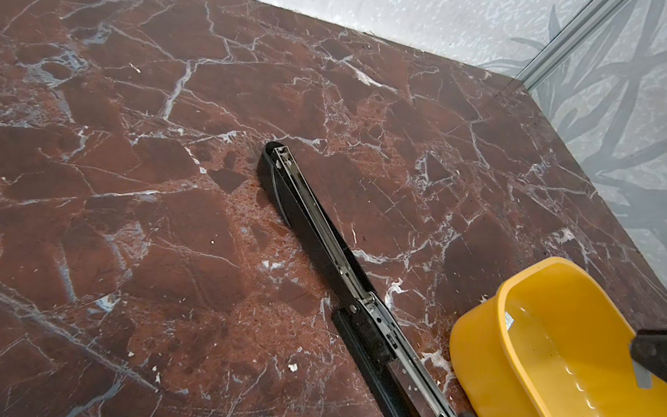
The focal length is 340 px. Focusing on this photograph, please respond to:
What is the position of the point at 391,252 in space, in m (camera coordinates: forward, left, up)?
(0.327, -0.052, -0.040)

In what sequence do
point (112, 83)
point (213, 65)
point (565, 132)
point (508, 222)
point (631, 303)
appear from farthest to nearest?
point (565, 132), point (631, 303), point (508, 222), point (213, 65), point (112, 83)

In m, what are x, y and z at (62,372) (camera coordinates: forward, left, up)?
(0.160, 0.144, -0.081)

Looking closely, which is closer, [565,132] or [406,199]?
[406,199]

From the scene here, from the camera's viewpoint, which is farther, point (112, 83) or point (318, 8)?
point (318, 8)

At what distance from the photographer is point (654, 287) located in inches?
21.69

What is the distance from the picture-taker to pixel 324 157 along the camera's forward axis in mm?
354

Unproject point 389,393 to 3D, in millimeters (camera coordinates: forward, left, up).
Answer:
(240, -38, -123)

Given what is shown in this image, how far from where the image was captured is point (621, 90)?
0.69 meters

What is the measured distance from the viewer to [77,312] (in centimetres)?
17.8

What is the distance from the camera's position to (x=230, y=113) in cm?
32.2

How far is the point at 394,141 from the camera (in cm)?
42.8

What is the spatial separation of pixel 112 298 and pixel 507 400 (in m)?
0.27

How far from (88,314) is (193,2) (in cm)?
33.8

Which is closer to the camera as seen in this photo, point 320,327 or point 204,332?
point 204,332

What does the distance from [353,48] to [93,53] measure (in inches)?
12.99

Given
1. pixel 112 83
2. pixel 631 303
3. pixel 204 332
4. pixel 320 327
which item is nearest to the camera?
pixel 204 332

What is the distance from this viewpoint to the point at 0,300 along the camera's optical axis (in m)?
0.16

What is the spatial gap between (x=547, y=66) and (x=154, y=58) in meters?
0.76

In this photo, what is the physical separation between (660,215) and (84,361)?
2.708 feet

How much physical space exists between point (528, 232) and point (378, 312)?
0.30m

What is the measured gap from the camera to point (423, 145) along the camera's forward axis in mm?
457

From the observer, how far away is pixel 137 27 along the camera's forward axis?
1.062 ft
